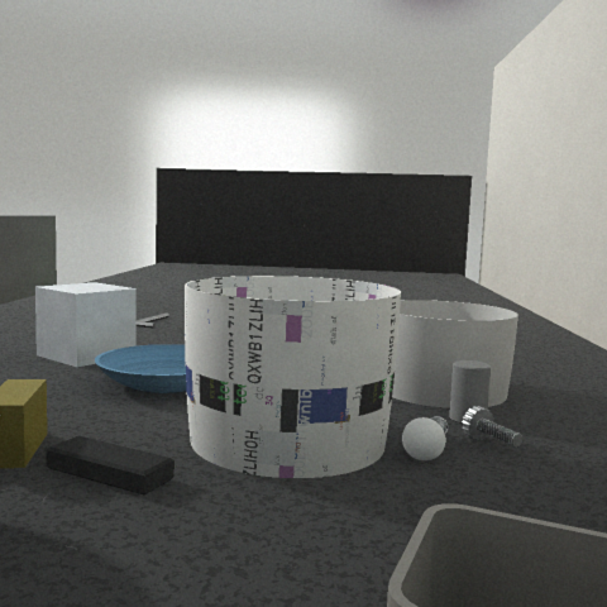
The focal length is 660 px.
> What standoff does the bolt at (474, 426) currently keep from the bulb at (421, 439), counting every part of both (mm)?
17 millimeters
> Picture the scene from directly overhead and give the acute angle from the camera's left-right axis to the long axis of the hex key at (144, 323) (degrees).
71°
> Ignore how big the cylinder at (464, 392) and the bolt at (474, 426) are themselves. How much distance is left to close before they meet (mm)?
19 millimeters
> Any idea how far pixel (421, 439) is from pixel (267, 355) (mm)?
95 millimeters
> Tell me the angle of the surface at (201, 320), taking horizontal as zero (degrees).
89°
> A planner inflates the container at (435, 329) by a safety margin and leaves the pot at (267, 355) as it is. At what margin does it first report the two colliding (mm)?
57 millimeters
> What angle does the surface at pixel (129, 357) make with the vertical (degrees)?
44°
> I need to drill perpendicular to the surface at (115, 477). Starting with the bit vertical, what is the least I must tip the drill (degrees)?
89°
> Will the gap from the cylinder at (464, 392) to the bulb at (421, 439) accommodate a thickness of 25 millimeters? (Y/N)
Y
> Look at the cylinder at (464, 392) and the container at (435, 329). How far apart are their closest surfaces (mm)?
10 millimeters
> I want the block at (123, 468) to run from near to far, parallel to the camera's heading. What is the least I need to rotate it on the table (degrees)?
65°
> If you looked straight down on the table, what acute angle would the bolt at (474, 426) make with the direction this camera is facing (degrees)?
27°
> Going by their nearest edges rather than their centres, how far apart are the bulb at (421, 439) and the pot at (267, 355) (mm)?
9 millimeters
